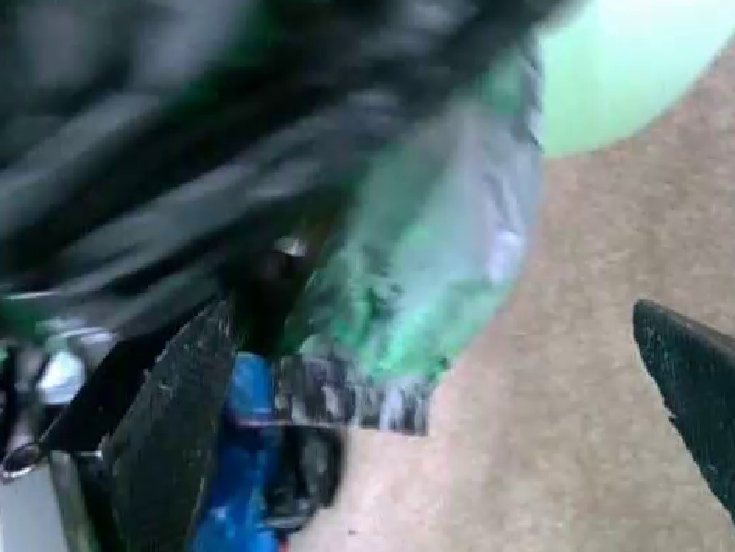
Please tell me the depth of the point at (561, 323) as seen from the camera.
Approximately 15 in.
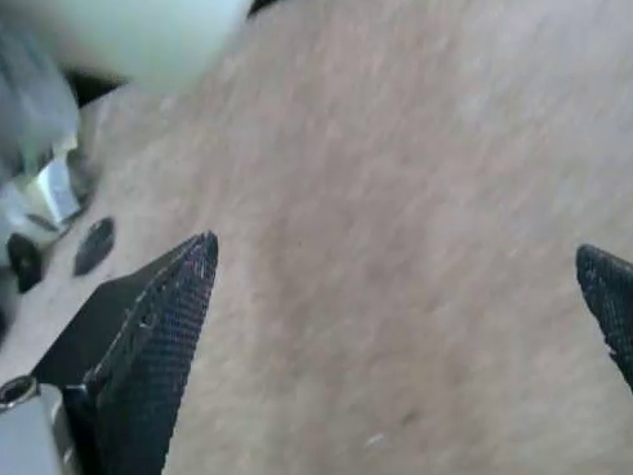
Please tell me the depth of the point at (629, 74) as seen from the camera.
Approximately 11 in.
